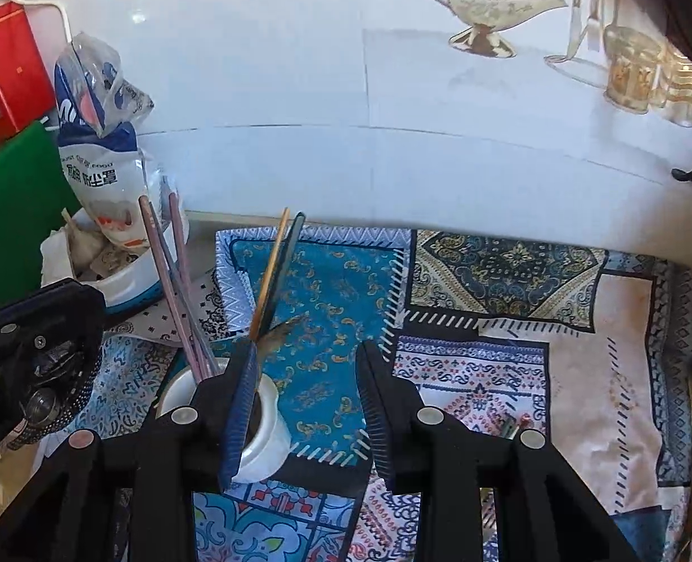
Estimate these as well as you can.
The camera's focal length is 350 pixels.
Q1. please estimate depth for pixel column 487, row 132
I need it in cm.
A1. roughly 27.0 centimeters

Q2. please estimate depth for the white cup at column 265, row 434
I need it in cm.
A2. roughly 20.9 centimeters

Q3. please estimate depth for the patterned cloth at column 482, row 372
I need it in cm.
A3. roughly 32.2 centimeters

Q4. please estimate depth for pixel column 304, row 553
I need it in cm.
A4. roughly 22.3 centimeters

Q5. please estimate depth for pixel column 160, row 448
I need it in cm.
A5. roughly 6.1 centimeters

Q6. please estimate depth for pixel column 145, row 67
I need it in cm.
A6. roughly 27.1 centimeters

